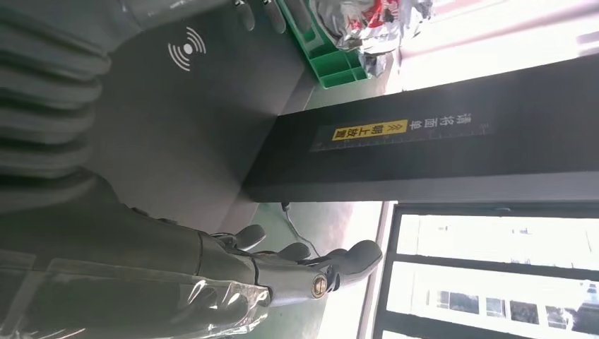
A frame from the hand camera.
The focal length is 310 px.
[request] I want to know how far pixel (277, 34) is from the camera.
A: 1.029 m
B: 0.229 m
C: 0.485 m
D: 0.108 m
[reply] C
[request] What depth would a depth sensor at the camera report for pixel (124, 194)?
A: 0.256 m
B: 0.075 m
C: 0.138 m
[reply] A
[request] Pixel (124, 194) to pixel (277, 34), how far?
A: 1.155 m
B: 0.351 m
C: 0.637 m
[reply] B
